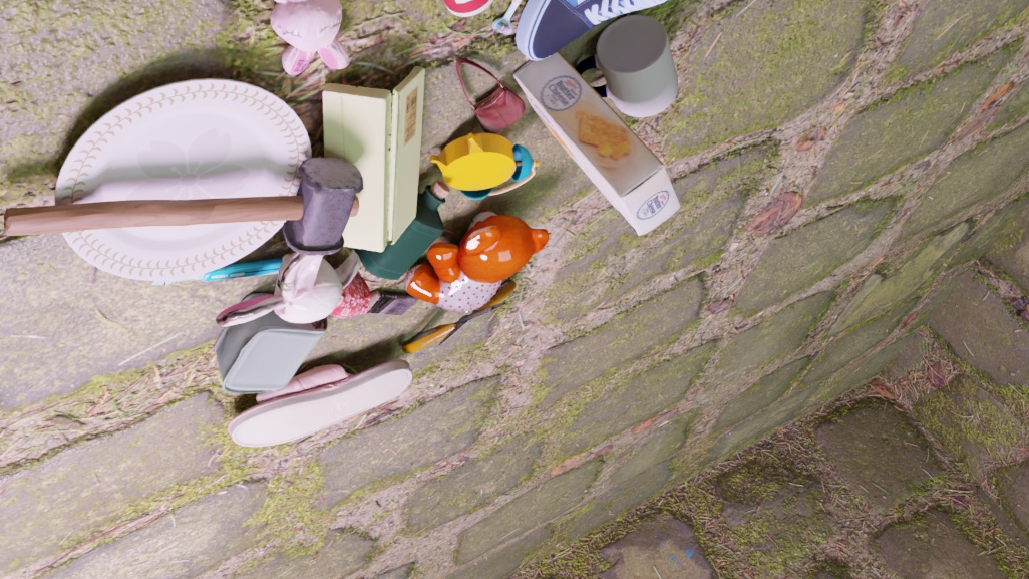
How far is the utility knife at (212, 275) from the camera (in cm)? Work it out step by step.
Edge pixels: (152, 282), (280, 266)
Physical span across the view ~ 14.3 cm
Span in pixels = sqrt((280 - 152)**2 + (282 - 266)**2) = 129 px
Focal length ~ 920 px
Depth = focal length * physical span / span in pixels = 920 * 14.3 / 129 = 102.0 cm
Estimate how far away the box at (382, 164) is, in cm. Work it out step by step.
Edge pixels: (373, 88), (373, 251)
Physical span across the view ~ 16.8 cm
Span in pixels = 251 - 88 = 163 px
Depth = focal length * physical span / span in pixels = 920 * 16.8 / 163 = 94.8 cm
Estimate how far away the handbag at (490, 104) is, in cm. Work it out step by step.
Edge pixels: (455, 59), (519, 119)
Physical span across the view ~ 9.6 cm
Span in pixels = sqrt((519 - 455)**2 + (119 - 59)**2) = 88 px
Depth = focal length * physical span / span in pixels = 920 * 9.6 / 88 = 100.4 cm
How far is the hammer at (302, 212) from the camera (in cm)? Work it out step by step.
Edge pixels: (4, 212), (355, 212)
Physical span across the view ~ 32.7 cm
Span in pixels = 355 - 4 = 351 px
Depth = focal length * physical span / span in pixels = 920 * 32.7 / 351 = 85.7 cm
